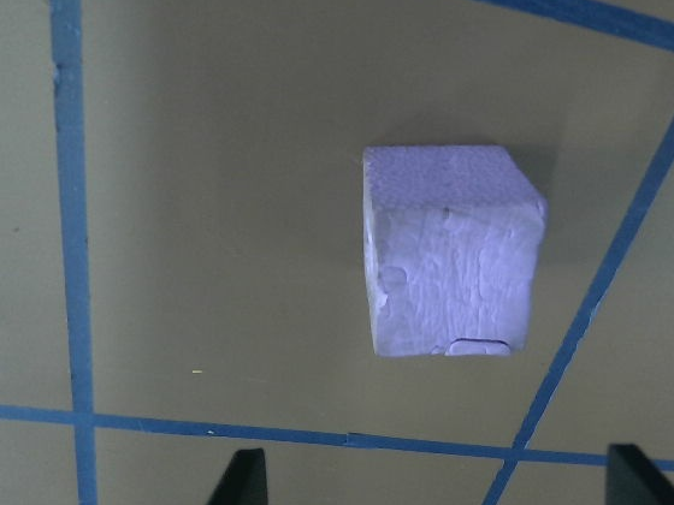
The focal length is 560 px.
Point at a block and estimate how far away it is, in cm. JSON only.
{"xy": [450, 250], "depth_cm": 18.4}
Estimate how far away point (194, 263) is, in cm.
24.6
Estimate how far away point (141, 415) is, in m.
0.289
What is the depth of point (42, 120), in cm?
20.8
